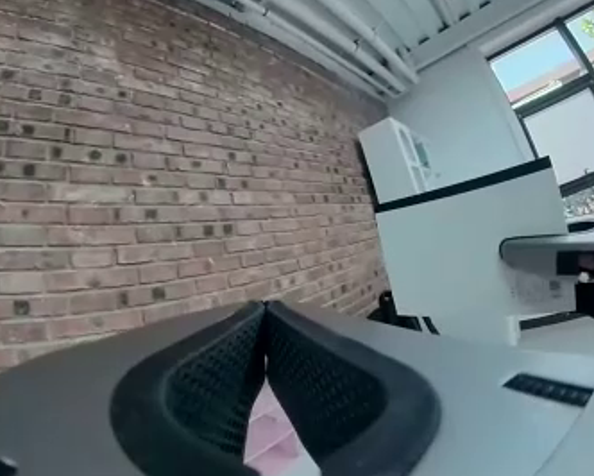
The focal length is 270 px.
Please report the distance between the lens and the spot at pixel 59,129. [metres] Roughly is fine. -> That's 0.55 metres.
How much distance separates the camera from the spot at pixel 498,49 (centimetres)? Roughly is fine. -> The depth is 207 centimetres.
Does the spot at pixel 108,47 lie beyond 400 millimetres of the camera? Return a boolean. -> true
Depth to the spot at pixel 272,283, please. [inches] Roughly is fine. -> About 42 inches from the camera.
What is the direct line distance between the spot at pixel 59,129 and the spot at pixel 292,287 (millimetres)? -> About 1008 millimetres apart.
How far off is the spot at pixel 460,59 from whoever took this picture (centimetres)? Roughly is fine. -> Looks like 217 centimetres.
